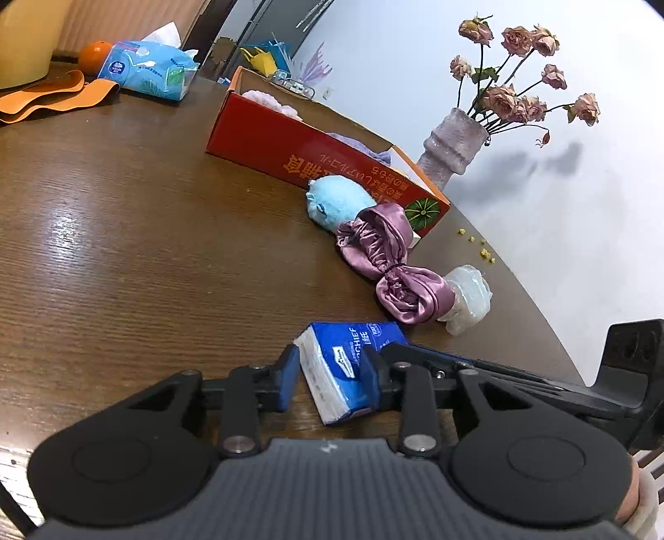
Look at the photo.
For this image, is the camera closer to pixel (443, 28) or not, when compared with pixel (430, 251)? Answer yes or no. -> no
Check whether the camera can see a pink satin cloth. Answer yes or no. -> yes
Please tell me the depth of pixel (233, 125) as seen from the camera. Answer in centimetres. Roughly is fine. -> approximately 27 centimeters
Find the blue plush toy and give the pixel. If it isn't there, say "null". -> (336, 202)
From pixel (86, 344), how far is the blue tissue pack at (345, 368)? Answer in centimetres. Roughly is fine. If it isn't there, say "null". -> approximately 13 centimeters
